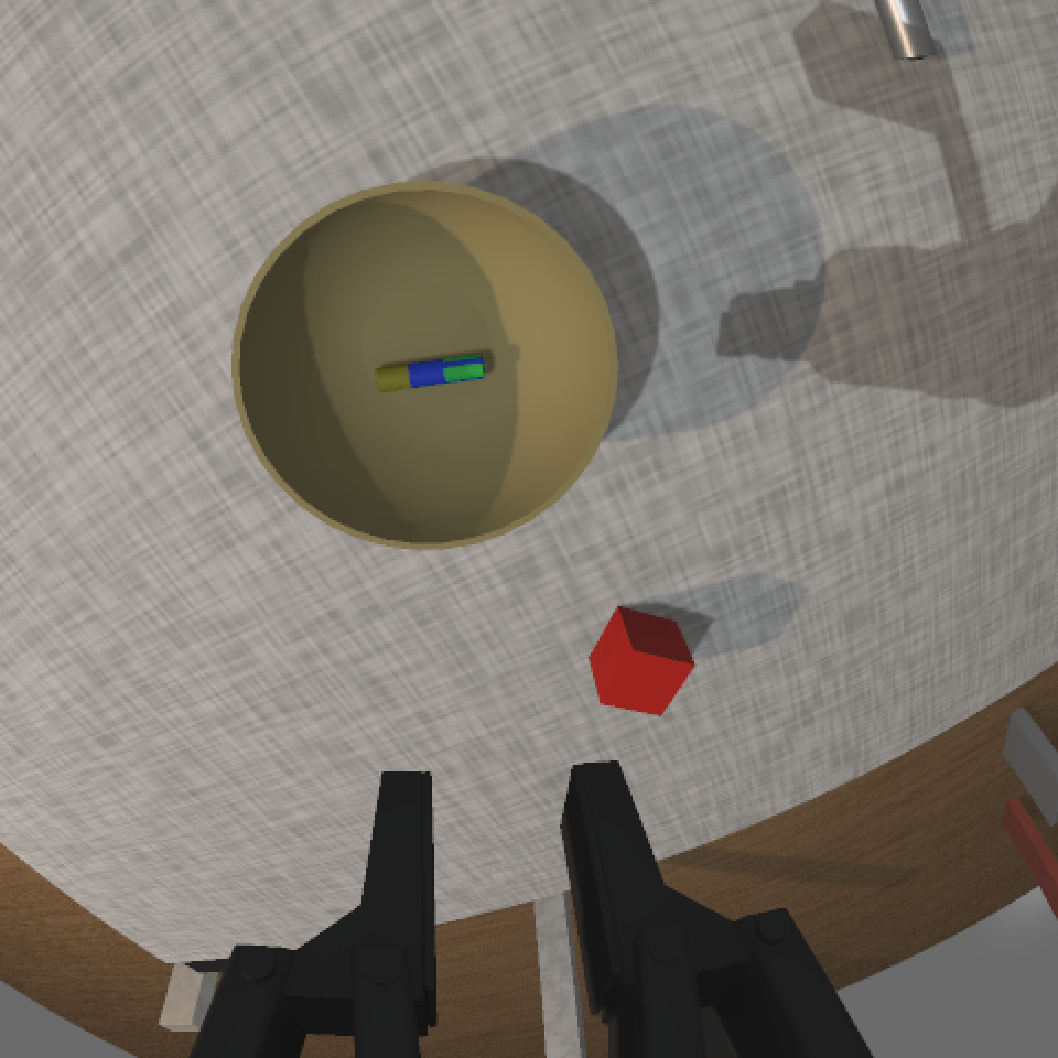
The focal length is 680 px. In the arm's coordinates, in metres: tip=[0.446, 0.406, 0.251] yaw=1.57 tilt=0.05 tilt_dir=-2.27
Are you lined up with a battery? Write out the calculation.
Battery: at (430, 373)
Where the gripper would land: (467, 396)
Offset right in the image ≈ -0.015 m
Offset up in the image ≈ 0.013 m
Image right, in the arm's axes = (cos(yaw), sin(yaw)) = (cos(1.57), sin(1.57)) = (0.001, 1.000)
Image up, in the arm's axes = (-sin(yaw), cos(yaw)) = (-1.000, 0.001)
Move = offset right * image right + offset up * image up = -0.015 * (0.001, 1.000) + 0.013 * (-1.000, 0.001) = (-0.013, -0.015) m
New position = tip + move = (0.446, 0.406) + (-0.013, -0.015) = (0.433, 0.391) m
Distance to move = sqrt((-0.013)^2 + (-0.015)^2) = 0.01985 m
Lined up (within 0.02 m)? 0.01985 < 0.02, so yes
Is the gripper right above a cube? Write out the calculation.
Cube: at (640, 662)
Where the gripper would land: (467, 396)
Offset right in the image ≈ 0.084 m
Offset up in the image ≈ -0.121 m
Image right, in the arm's axes = (cos(yaw), sin(yaw)) = (cos(1.57), sin(1.57)) = (0.001, 1.000)
Image up, in the arm's axes = (-sin(yaw), cos(yaw)) = (-1.000, 0.001)
Move = offset right * image right + offset up * image up = 0.084 * (0.001, 1.000) + (-0.121) * (-1.000, 0.001) = (0.121, 0.084) m
New position = tip + move = (0.446, 0.406) + (0.121, 0.084) = (0.567, 0.490) m
Distance to move = sqrt(0.121^2 + 0.084^2) = 0.147 m
Lined up (within 0.02 m)? 0.147 >= 0.02, so no
